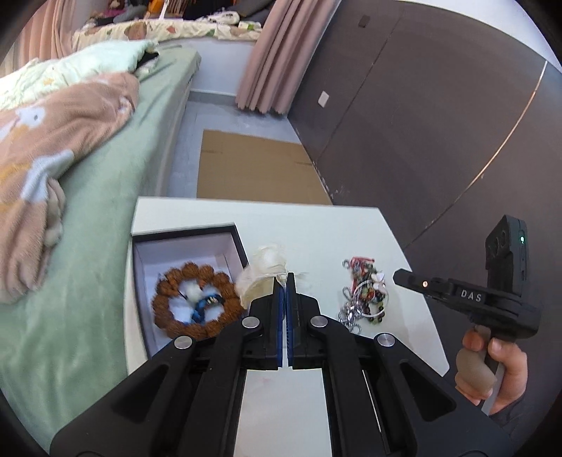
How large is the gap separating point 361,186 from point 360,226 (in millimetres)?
646

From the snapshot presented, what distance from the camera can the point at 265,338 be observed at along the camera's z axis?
0.239ft

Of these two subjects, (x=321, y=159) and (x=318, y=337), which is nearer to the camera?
(x=318, y=337)

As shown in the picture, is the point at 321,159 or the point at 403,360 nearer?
the point at 403,360

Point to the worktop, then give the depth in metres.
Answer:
[316,229], 0.335 metres

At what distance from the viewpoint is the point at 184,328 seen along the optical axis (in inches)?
6.38

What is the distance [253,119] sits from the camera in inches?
58.37

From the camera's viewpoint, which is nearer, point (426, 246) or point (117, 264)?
point (117, 264)

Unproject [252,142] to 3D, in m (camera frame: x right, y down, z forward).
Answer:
(-0.178, -0.513, 1.265)

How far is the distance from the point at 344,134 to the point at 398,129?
1.189 feet

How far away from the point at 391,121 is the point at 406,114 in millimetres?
83

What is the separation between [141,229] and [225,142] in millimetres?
1081

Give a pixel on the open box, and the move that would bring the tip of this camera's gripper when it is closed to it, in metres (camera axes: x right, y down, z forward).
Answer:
(186, 239), offset (-0.092, -0.021, 0.067)

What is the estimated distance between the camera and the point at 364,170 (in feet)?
3.057

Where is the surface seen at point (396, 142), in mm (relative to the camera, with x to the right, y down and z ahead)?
(473, -341, 754)

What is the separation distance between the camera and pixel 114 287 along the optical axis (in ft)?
0.596

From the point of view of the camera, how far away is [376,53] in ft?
2.480

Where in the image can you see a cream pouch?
[262, 278]

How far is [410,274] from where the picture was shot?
0.656ft

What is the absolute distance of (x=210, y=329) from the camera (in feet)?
0.569
